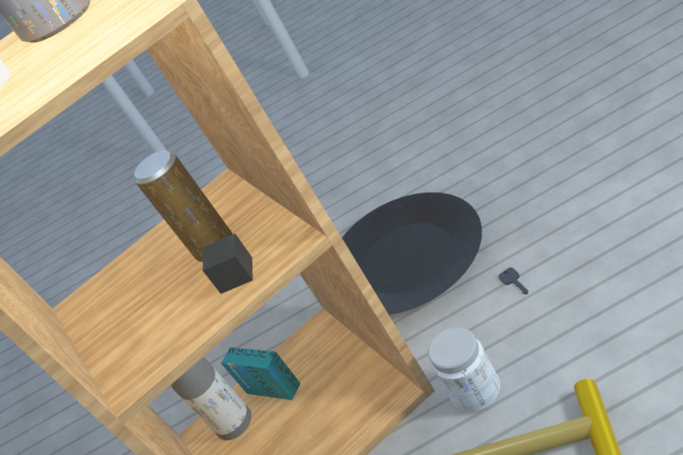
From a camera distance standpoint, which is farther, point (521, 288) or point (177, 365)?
point (521, 288)

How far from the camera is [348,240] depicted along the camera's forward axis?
1.329 metres

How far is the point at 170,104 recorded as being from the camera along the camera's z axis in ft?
6.813

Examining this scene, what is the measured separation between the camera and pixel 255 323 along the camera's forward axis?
1.307 meters

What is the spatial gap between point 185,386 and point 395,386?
27.9 centimetres

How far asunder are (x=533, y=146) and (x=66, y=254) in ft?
3.369

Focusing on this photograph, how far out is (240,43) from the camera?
216.5 cm

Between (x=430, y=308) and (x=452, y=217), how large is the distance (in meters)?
0.176

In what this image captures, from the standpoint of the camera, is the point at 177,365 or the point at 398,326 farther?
the point at 398,326

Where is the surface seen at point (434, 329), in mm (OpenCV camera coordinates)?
(131, 144, 1132)

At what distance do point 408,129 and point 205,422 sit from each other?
68.9 centimetres

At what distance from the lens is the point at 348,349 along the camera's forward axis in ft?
3.797

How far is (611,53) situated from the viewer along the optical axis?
141.5 centimetres

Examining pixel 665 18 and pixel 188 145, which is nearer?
pixel 665 18

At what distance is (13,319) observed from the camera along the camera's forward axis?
0.714 meters

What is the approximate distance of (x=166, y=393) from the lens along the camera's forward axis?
1279 mm

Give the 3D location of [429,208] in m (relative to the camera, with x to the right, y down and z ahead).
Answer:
(0.143, -0.031, 1.307)
